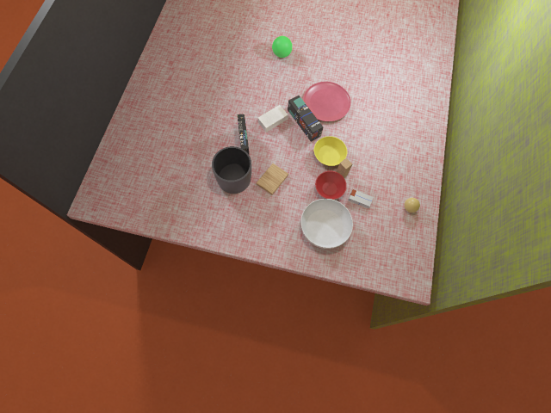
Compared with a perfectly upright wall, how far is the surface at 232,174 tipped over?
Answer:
90°
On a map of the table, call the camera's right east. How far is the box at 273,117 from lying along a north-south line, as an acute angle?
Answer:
50°
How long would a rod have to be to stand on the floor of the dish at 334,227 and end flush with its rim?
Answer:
3.9 centimeters
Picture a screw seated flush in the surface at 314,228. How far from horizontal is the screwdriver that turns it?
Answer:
90°
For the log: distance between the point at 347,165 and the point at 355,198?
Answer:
9.8 centimeters
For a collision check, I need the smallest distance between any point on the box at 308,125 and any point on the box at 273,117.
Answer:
1.7 centimeters
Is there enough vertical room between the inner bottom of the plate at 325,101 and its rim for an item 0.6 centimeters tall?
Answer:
yes
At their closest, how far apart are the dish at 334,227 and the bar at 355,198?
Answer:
4.1 centimeters
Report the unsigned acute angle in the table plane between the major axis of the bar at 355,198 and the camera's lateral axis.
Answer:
23°
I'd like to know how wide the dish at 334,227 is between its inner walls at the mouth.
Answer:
13.8 centimeters
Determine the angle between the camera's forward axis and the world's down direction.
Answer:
21°
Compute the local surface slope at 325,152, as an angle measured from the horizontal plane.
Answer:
0°
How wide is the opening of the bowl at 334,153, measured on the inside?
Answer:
9.5 centimeters
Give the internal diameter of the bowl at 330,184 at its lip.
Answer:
8.5 centimeters
